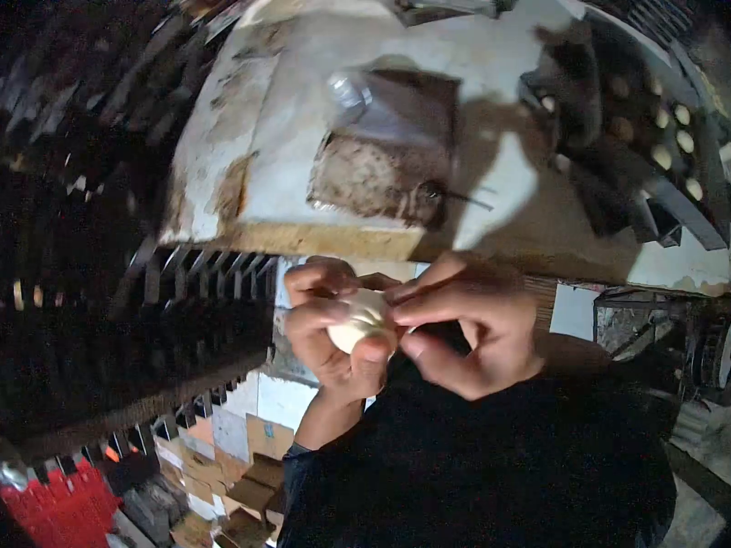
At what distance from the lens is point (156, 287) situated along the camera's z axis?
738 millimetres

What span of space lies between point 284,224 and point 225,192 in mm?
201

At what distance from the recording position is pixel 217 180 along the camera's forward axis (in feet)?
2.004

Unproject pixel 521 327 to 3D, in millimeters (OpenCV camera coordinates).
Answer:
(96, 33, 151)

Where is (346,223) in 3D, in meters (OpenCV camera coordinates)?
(-0.037, -0.099, 0.548)

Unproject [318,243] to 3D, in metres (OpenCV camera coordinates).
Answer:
(-0.096, -0.061, 0.564)

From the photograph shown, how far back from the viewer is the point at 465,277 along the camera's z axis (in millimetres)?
157

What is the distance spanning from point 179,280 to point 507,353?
1002 mm

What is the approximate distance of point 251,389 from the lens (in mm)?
1568

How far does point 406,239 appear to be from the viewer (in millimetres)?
536

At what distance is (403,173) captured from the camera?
53.5cm

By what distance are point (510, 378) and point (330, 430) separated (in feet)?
0.766

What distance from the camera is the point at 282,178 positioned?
1.897 ft

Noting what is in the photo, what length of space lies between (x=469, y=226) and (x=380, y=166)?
0.215 metres

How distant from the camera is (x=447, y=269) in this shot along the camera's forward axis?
0.165 metres

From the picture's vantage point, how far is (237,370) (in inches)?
56.66

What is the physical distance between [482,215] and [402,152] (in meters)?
0.206
